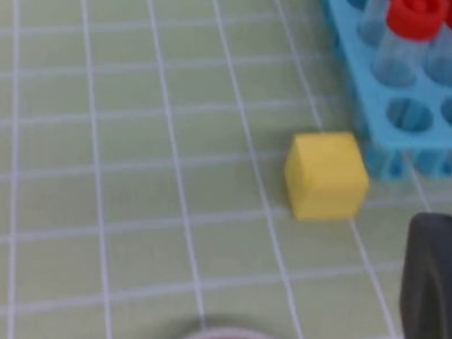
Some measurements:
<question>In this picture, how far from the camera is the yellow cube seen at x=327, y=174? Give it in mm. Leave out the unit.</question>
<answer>403</answer>
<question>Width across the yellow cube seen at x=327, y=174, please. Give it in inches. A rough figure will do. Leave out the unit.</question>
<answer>2</answer>
